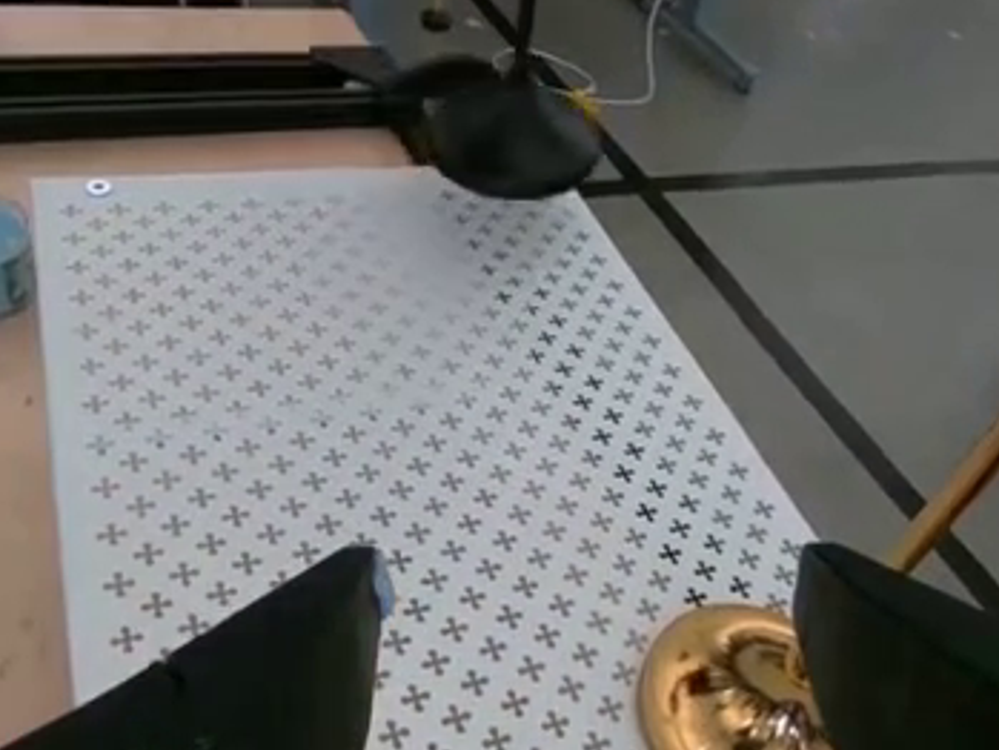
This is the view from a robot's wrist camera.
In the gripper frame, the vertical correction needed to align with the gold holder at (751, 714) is 9.2 cm down.
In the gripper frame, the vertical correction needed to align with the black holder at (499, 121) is 4.0 cm up.
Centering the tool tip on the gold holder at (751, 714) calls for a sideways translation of 5.2 cm to the right.
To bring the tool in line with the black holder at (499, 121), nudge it left.
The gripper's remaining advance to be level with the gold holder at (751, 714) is 9.4 cm.
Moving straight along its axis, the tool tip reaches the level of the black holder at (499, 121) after 28.7 cm.
